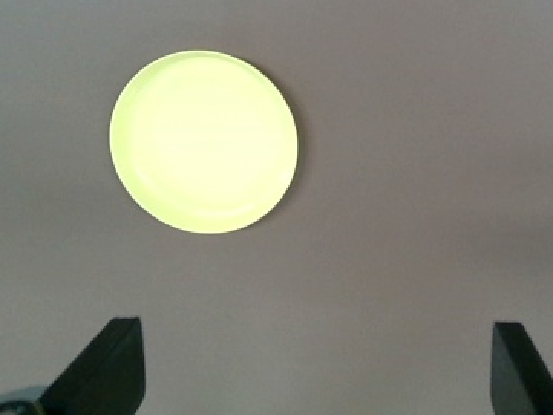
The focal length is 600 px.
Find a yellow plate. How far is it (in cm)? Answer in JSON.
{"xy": [201, 137], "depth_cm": 59.3}
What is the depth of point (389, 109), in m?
0.588
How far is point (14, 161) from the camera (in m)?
0.604
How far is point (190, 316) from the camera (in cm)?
63.5
